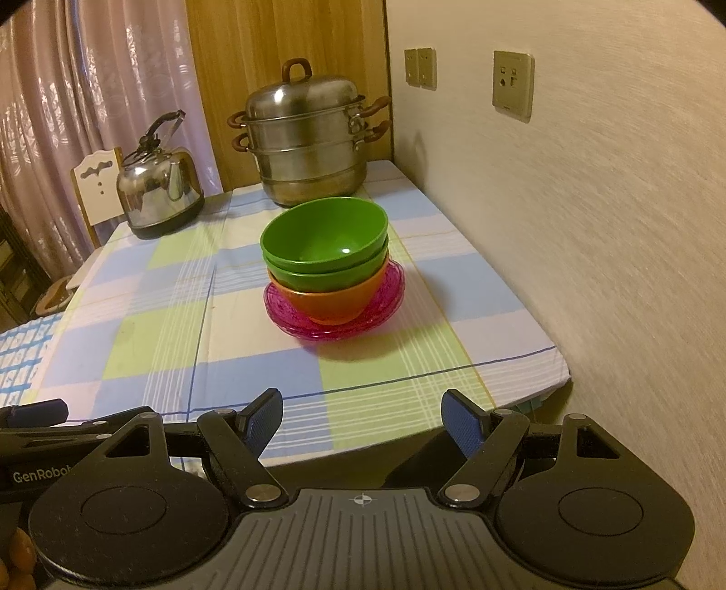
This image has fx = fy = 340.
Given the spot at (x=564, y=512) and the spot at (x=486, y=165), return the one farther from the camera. The spot at (x=486, y=165) is further away.
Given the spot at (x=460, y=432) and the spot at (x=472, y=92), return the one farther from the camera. The spot at (x=472, y=92) is further away.
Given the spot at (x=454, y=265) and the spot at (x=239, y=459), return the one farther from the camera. The spot at (x=454, y=265) is further away.
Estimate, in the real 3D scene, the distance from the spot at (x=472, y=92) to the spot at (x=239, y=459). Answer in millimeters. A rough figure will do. About 571 mm apart.
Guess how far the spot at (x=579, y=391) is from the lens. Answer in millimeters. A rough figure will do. The camera is 359 mm from the spot at (x=579, y=391).
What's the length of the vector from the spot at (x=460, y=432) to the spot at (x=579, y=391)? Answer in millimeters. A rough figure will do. Approximately 350 mm.
